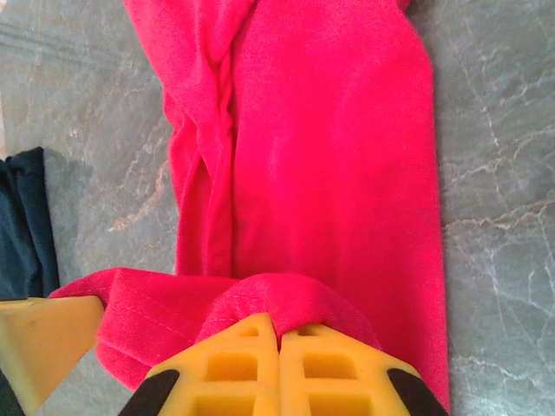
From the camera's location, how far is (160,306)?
0.13m

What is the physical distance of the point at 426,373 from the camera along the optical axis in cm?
12.6

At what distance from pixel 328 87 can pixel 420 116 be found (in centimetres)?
3.9

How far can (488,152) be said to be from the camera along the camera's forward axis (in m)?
0.11

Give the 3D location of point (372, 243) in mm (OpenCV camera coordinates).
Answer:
(36, 15, 133)

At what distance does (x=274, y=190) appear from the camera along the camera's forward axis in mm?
155

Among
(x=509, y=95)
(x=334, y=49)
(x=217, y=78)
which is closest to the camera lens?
(x=509, y=95)

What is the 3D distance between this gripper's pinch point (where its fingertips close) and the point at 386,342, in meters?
0.06

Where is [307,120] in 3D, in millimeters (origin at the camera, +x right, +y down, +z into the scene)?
(11, -36, 144)

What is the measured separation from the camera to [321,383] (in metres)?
0.06

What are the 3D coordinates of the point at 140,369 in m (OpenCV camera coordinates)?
(-0.052, 0.062, 0.126)

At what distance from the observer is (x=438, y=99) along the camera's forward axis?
121 millimetres

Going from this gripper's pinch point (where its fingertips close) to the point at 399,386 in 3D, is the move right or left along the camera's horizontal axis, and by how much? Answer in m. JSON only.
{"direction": "right", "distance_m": 0.020}

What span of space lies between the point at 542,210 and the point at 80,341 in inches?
6.58

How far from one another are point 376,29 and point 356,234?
7.8 cm

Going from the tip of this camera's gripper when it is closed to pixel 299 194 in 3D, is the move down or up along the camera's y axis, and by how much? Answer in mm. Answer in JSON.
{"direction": "up", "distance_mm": 40}

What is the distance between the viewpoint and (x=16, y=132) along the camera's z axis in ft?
1.58

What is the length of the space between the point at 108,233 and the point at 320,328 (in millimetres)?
279

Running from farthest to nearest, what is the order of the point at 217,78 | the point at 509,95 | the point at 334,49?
the point at 217,78
the point at 334,49
the point at 509,95

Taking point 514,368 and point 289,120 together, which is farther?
point 289,120

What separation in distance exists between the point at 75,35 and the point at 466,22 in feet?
1.16

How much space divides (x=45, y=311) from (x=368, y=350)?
0.11 metres

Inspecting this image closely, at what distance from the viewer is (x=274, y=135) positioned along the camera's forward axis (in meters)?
0.15

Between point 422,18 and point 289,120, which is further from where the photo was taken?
point 289,120

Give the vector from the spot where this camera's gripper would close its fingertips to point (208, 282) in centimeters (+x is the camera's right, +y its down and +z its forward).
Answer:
(-2.9, -0.4, 4.2)

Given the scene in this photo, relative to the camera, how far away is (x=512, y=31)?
106 millimetres

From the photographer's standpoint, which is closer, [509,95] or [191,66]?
[509,95]
